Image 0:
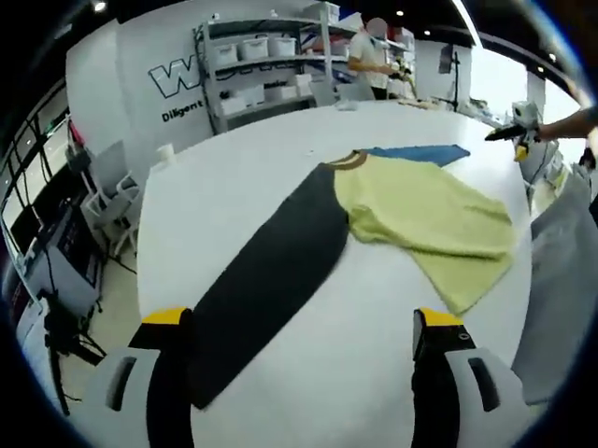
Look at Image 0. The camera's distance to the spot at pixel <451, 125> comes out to 79 cm.
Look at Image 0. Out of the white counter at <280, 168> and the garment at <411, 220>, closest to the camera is the garment.
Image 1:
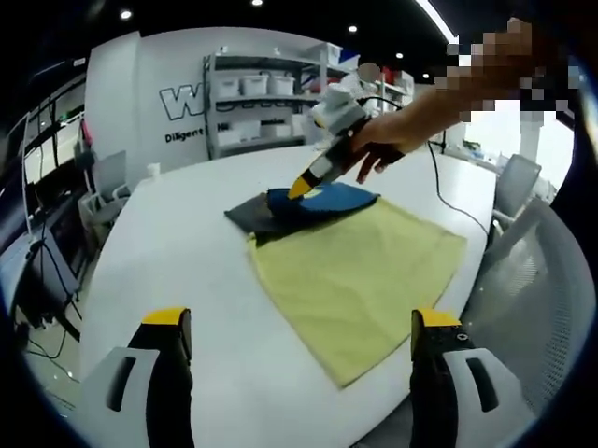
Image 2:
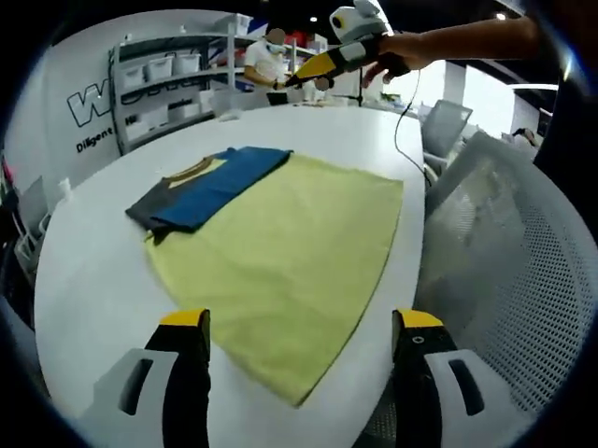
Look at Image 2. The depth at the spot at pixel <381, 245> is 21 cm.
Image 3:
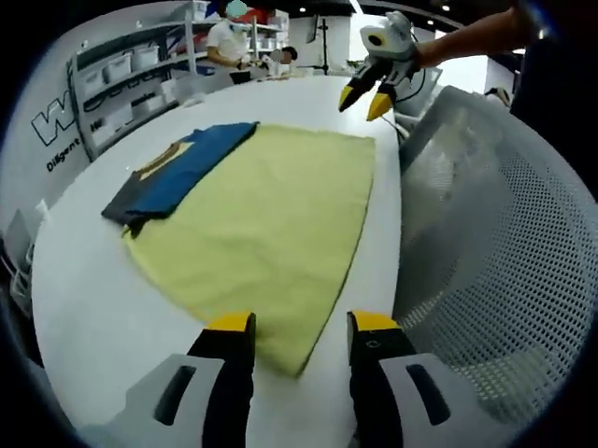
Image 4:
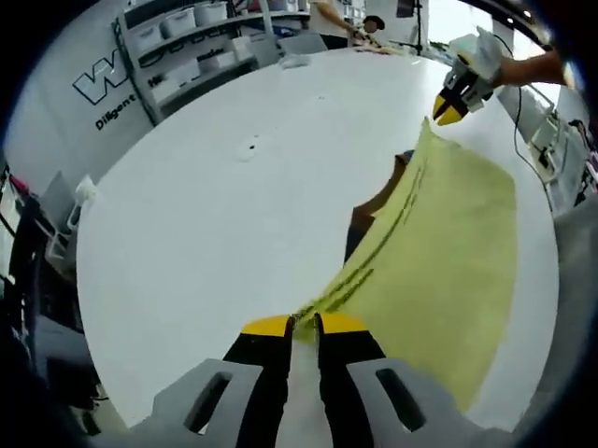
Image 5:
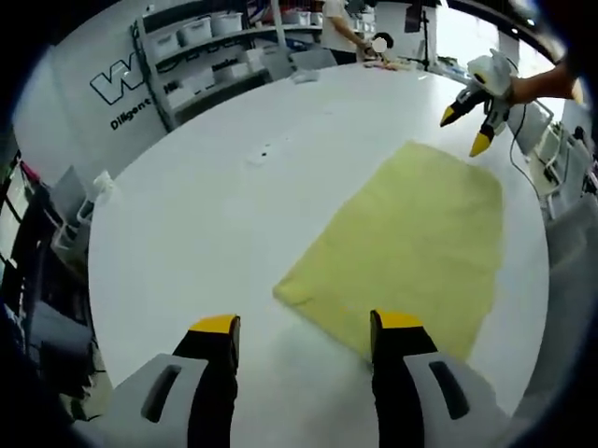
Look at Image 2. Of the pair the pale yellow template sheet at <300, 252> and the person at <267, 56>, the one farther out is the person.
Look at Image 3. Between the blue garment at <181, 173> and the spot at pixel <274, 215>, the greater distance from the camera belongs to the blue garment at <181, 173>.
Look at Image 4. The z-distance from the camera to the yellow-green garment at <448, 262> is 16 cm.
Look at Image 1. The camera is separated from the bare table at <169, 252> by 29 cm.
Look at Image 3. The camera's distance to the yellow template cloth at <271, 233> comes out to 18 cm.
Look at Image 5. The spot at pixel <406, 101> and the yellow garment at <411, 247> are 58 cm apart.
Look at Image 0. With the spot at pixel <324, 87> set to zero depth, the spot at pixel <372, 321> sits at -177 cm.
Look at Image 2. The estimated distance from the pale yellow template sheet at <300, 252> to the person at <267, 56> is 186 cm.
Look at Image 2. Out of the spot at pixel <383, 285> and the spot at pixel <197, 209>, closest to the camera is the spot at pixel <383, 285>.
